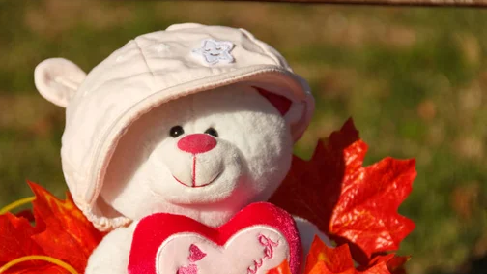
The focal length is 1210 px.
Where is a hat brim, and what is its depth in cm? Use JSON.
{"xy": [183, 90], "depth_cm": 79.5}
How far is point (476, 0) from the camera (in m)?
0.958
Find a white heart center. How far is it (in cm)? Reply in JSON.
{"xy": [220, 272], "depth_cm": 80.5}
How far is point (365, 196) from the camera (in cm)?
95.5
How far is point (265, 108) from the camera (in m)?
0.857
